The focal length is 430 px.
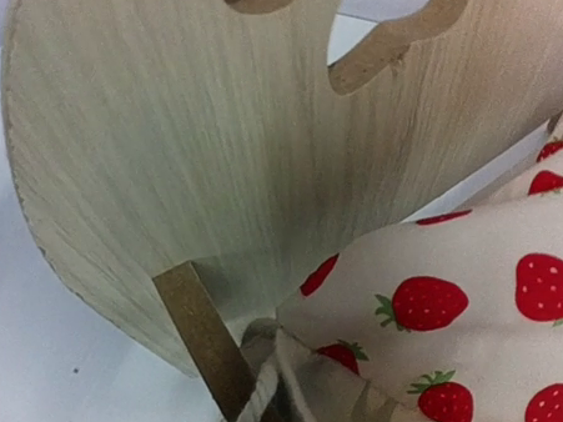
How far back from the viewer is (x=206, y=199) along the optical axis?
0.10m

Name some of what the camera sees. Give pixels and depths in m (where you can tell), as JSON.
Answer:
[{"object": "cord", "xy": [259, 396]}, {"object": "side rail", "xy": [200, 337], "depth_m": 0.106}, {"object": "headboard", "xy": [224, 119]}]

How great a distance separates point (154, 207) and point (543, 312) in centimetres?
9.1

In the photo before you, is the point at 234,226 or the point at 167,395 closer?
the point at 234,226

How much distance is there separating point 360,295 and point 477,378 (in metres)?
0.04

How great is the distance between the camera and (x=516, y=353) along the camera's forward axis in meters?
0.09

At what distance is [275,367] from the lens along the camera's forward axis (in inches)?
4.12

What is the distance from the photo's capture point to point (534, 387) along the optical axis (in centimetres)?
8.5

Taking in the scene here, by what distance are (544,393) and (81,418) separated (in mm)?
232

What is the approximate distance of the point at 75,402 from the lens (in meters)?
0.21

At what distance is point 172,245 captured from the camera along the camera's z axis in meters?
0.10

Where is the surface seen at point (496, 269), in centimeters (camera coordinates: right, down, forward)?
(4.8, 1.2, 8.8)

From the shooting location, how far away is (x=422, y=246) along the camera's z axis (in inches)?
3.77

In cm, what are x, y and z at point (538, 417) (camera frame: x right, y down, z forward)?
(6.3, 4.9, 8.3)

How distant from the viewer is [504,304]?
0.09m

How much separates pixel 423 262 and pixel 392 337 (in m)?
0.02

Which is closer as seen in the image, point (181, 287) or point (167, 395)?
point (181, 287)
